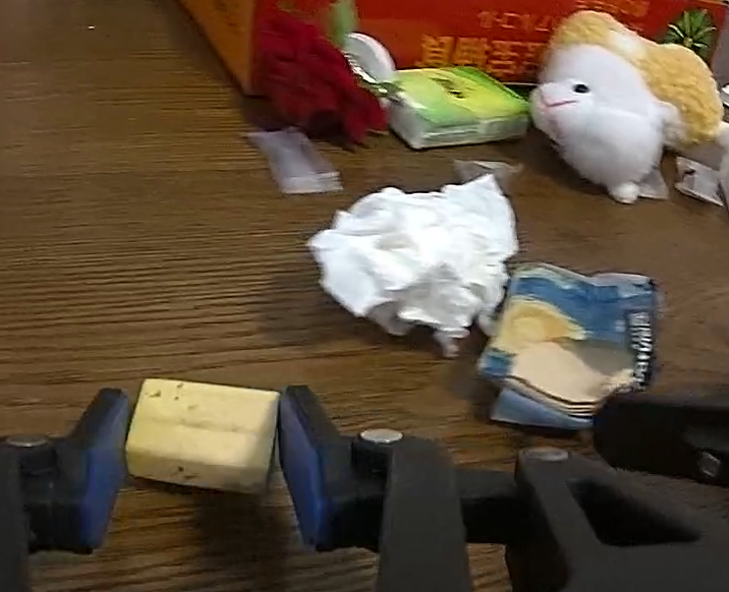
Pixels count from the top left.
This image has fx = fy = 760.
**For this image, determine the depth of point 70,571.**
14.8cm

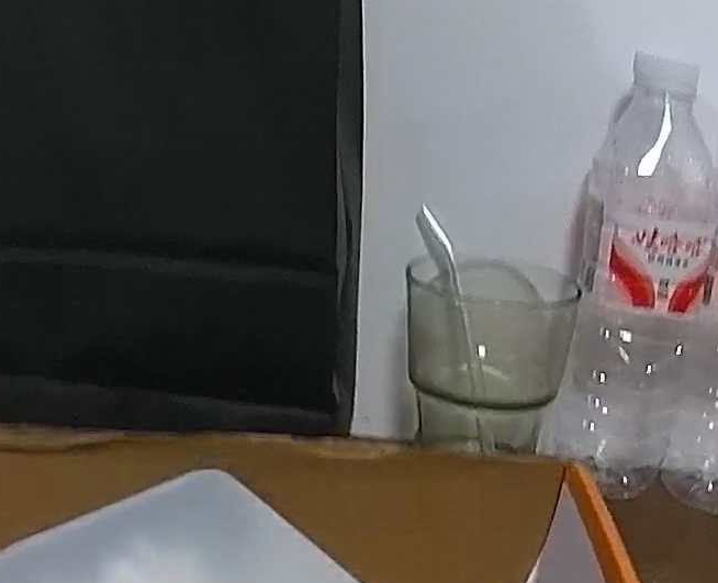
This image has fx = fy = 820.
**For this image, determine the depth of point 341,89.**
30.9cm

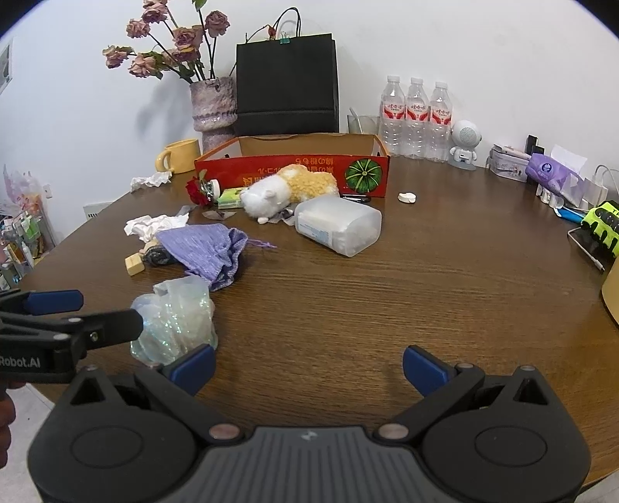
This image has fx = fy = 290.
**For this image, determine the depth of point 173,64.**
54.4cm

